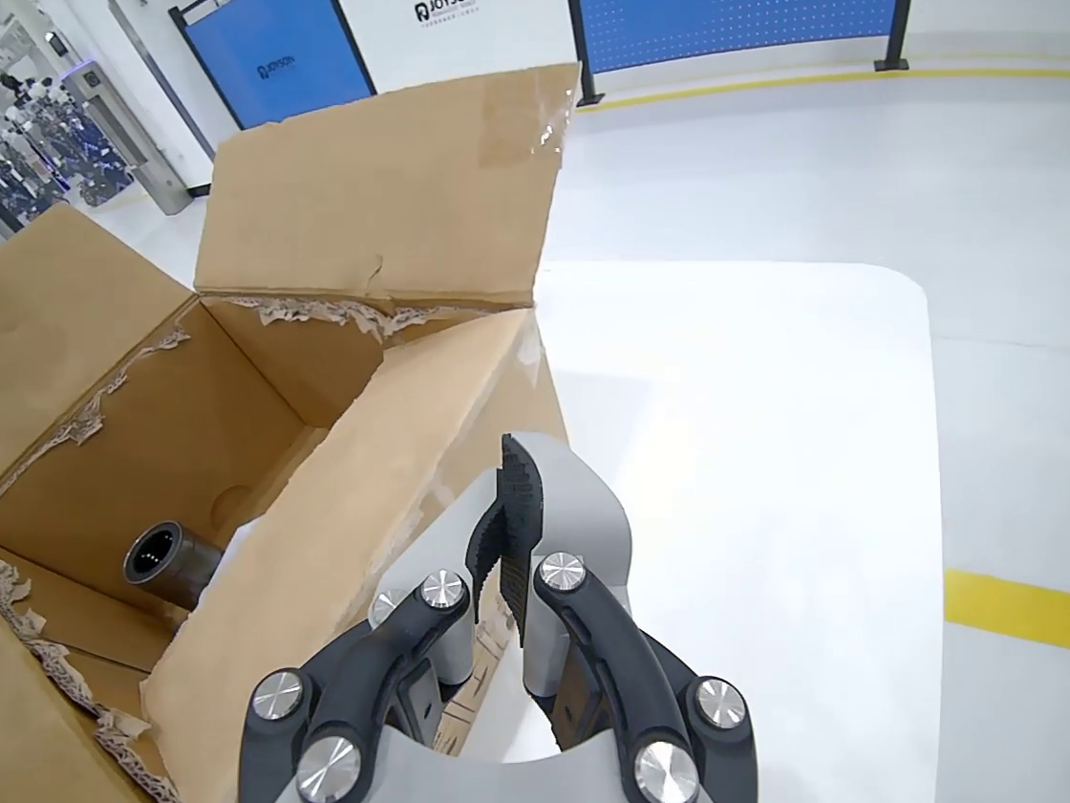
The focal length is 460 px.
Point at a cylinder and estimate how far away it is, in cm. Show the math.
Pixel: (161, 561)
Edges: (154, 593), (188, 530)
Size in the image = sqrt((188 - 154)^2 + (593 - 530)^2) = 72 px
Physical size: about 4.7 cm
Depth = focal length * physical size / size in the image = 460 * 4.7 / 72 = 30.0 cm
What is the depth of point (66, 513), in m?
0.320
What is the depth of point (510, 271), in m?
0.222
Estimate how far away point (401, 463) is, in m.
0.196
